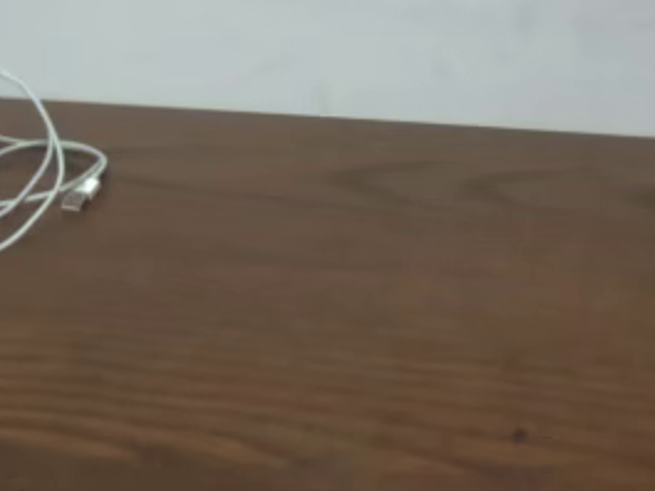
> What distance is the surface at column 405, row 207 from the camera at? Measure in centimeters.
It's about 50.3 cm away.
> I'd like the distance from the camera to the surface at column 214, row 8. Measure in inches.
It's about 23.0 in away.
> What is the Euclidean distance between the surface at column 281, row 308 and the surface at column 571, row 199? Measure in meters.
Close to 0.219 m.
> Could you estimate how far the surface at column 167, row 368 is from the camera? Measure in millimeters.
Approximately 371 mm.
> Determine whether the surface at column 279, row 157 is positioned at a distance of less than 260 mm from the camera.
No.
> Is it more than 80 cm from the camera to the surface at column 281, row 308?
No.
